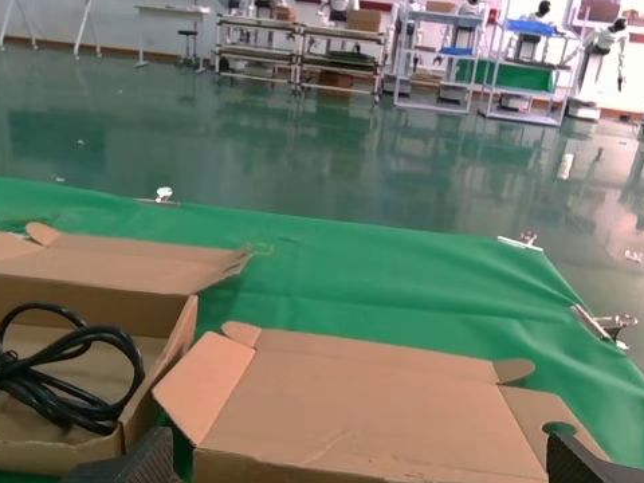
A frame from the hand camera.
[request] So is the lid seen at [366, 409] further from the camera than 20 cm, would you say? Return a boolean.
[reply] true
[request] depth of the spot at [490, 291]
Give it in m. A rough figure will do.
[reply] 0.69 m
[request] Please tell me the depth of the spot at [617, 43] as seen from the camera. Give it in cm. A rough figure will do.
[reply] 619 cm
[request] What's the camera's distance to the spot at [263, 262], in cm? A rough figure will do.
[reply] 71 cm
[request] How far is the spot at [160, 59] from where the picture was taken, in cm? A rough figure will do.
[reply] 700 cm
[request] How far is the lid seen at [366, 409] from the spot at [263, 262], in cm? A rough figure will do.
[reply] 33 cm
